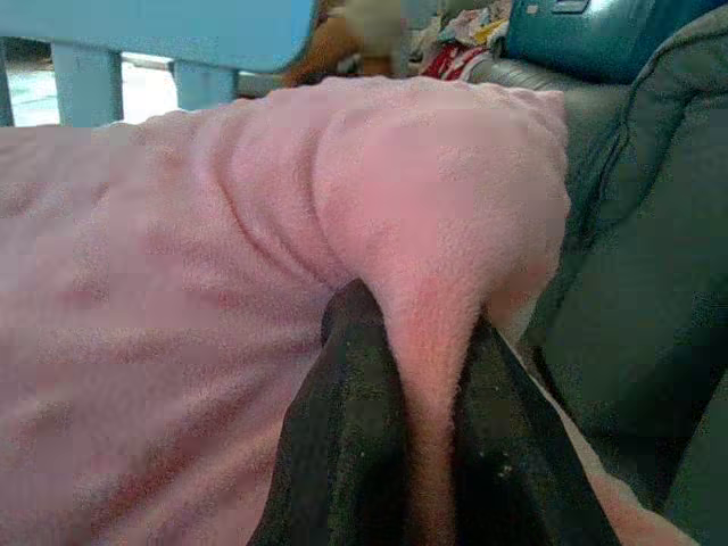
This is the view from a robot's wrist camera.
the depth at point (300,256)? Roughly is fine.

10 centimeters

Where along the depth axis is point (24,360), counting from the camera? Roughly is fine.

9 centimeters

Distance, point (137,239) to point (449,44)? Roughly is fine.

134 centimeters

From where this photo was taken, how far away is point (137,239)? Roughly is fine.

11 centimeters

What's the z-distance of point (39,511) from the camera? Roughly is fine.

8 centimeters

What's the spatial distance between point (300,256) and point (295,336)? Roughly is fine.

2 centimeters

